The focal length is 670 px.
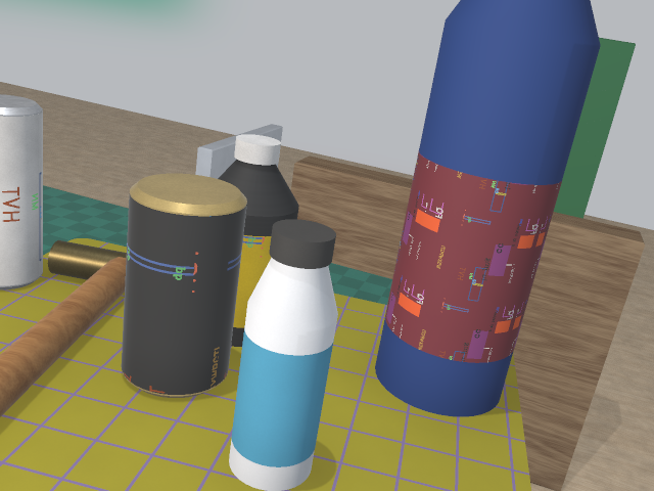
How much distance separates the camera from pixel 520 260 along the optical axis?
15.41 inches

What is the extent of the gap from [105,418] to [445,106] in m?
0.258

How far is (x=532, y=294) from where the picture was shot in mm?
1675

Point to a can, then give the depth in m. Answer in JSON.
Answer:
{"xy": [181, 282], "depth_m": 0.367}

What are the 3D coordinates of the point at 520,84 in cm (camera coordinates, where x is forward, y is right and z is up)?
(35.1, 10.2, 8.5)

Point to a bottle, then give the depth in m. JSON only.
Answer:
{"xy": [285, 359], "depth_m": 0.310}

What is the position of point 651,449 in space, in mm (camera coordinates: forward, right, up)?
(2073, 1012, -636)

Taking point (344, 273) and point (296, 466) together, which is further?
point (344, 273)

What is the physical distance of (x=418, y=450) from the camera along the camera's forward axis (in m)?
0.386

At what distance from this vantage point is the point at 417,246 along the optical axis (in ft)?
1.330

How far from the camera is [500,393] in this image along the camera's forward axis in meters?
0.441

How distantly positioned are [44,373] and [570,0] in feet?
1.196

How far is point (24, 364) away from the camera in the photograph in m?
0.368

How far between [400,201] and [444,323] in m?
1.327

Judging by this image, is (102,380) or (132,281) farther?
(102,380)

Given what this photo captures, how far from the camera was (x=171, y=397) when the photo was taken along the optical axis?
39.6 cm

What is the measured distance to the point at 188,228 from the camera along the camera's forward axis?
1.168 feet

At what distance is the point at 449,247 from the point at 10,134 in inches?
11.80

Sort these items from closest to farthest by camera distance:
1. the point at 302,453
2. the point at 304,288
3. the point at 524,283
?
the point at 304,288
the point at 302,453
the point at 524,283
